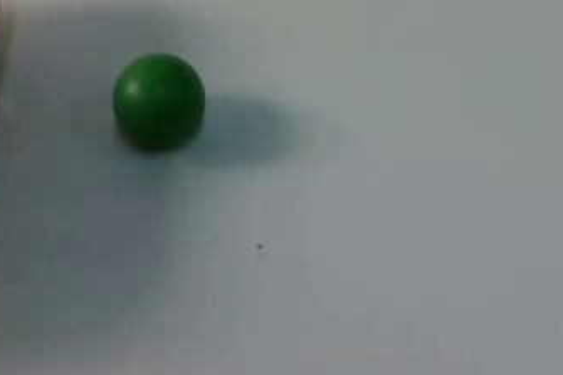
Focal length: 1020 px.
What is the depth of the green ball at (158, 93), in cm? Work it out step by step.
Actual size ≈ 4.5 cm
Edge pixels: (158, 54), (158, 150)
Apparent size = 150 − 54 = 96 px
Distance from the camera = focal length × actual size ÷ apparent size = 1020 × 4.5 ÷ 96 = 47.8 cm
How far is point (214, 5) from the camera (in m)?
0.560
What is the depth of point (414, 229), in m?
0.456
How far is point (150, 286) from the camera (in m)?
0.442
